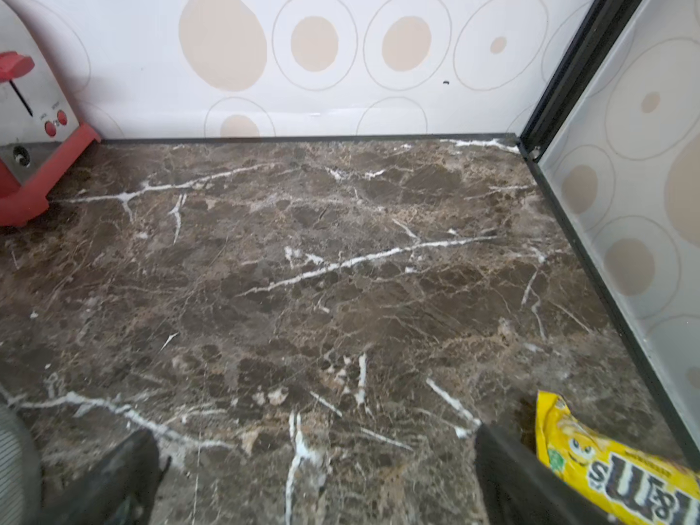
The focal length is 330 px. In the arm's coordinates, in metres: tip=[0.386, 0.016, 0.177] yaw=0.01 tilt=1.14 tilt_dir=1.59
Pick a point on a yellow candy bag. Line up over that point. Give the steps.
Yellow candy bag: pixel (629, 485)
Where the gripper would land: (322, 499)
Offset right in the image ≈ 0.200 m
Offset up in the image ≈ 0.006 m
Image right, in the arm's axes = (cos(yaw), sin(yaw)) = (cos(0.01), sin(0.01)) = (1.000, 0.010)
Image up, in the arm's axes = (-sin(yaw), cos(yaw)) = (-0.010, 1.000)
Move = offset right · image right + offset up · image up = 0.200 · (1.000, 0.010) + 0.006 · (-0.010, 1.000) = (0.200, 0.008) m
New position = tip + move = (0.386, 0.016) + (0.200, 0.008) = (0.586, 0.024) m
Length of the move = √(0.200² + 0.008²) = 0.200 m
Lined up before the move (within 0.02 m)? 0.200 ≥ 0.02, so no
